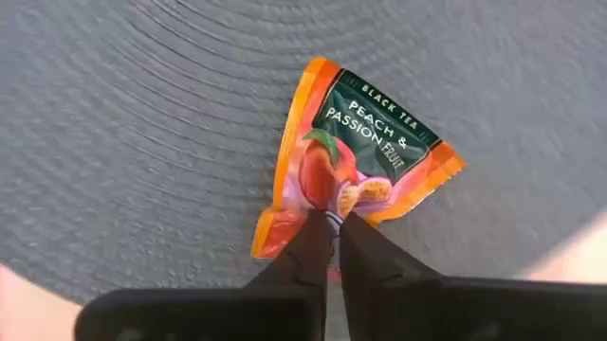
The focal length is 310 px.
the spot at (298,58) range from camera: 10.9 cm
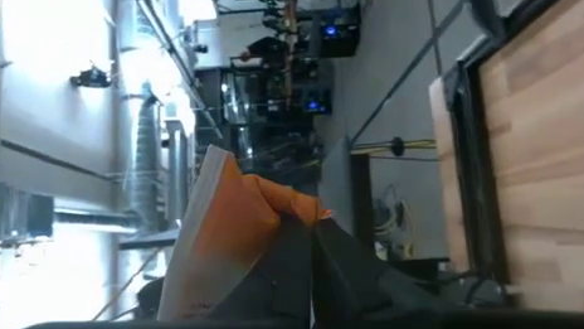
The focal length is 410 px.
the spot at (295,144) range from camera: 575.5 cm
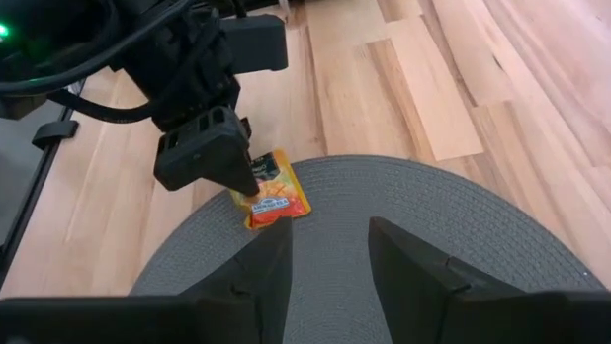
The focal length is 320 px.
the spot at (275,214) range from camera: 27.2 cm
